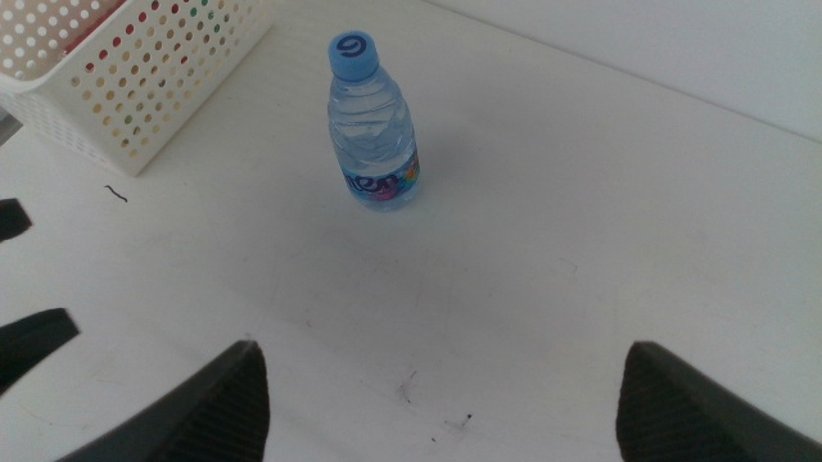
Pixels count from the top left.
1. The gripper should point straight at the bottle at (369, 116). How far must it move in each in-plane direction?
3.7 centimetres left and 0.8 centimetres up in the gripper's own frame.
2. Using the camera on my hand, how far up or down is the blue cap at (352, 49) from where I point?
Jog 5.4 centimetres up.
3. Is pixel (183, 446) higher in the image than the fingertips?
No.
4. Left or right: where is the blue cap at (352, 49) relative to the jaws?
Hmm, left.
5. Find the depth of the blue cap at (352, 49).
38.2 centimetres or so.
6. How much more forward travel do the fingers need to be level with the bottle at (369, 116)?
32.0 centimetres forward.
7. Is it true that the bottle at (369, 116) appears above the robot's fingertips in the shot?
Yes.
